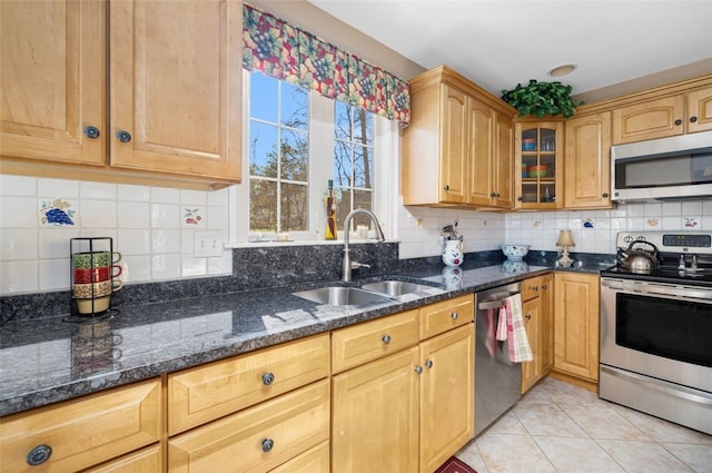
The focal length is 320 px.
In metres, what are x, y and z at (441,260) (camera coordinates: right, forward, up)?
(0.69, 2.57, -0.20)

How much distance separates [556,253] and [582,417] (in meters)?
1.44

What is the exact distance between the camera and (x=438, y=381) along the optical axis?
60.2 inches

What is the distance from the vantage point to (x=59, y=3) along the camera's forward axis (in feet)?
2.70

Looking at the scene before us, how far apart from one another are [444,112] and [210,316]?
1.82 meters

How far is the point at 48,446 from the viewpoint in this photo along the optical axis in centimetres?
60

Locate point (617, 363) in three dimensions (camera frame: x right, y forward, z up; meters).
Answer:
(1.82, 2.22, -0.88)

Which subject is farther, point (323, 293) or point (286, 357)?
point (323, 293)

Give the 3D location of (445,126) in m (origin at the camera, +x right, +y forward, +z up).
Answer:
(0.59, 2.09, 0.72)

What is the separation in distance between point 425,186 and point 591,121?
5.41 ft

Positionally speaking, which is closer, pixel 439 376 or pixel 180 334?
pixel 180 334

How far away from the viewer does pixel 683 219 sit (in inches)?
94.9

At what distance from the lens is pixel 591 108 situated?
262 centimetres

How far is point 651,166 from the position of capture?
2316 mm

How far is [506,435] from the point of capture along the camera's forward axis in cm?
191

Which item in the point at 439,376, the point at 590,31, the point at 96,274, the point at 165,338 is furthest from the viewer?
the point at 590,31

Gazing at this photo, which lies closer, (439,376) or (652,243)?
(439,376)

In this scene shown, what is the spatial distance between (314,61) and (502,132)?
1.72 metres

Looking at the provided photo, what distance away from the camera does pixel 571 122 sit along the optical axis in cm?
273

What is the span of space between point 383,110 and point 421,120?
325 mm

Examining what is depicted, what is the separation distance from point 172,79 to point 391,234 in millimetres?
1577

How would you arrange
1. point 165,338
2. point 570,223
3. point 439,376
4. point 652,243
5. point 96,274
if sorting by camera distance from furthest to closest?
point 570,223 → point 652,243 → point 439,376 → point 96,274 → point 165,338

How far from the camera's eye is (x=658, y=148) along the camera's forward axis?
2.29 meters
